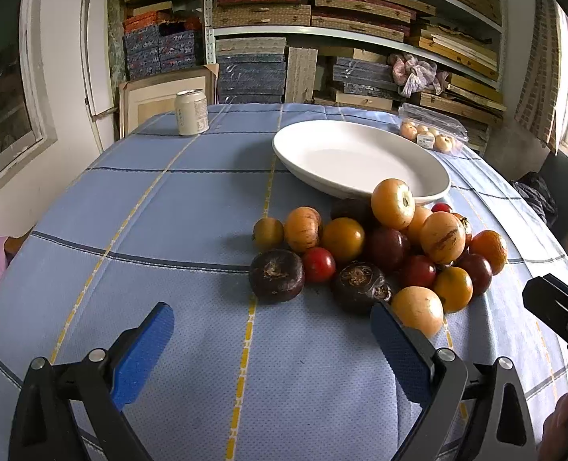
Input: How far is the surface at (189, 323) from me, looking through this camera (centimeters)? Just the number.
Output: 15.9
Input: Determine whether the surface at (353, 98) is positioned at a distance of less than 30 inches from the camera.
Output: no
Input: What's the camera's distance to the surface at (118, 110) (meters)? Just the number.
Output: 1.174
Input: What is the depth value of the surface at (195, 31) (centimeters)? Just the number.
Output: 102.2
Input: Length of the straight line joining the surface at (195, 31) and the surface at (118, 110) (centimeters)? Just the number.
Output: 69.7
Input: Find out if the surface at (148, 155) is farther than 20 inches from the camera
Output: no
